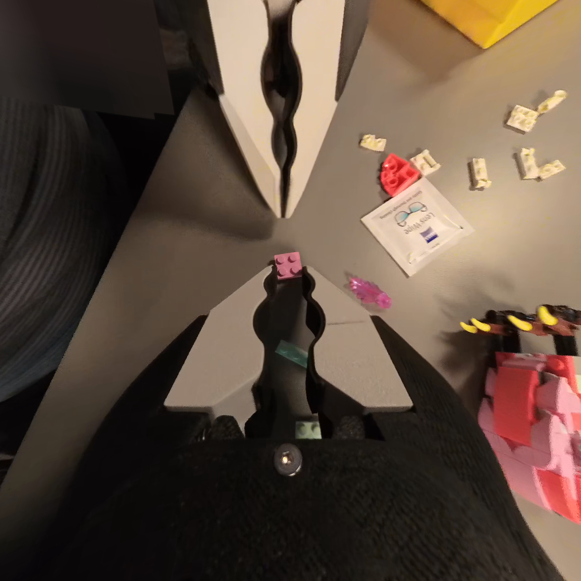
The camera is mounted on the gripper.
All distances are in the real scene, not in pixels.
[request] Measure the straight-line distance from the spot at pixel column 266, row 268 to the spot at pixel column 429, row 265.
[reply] 10.7 cm
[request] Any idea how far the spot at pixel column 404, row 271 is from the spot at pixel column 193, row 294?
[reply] 13.6 cm
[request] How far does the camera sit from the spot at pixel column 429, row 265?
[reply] 15.8 cm
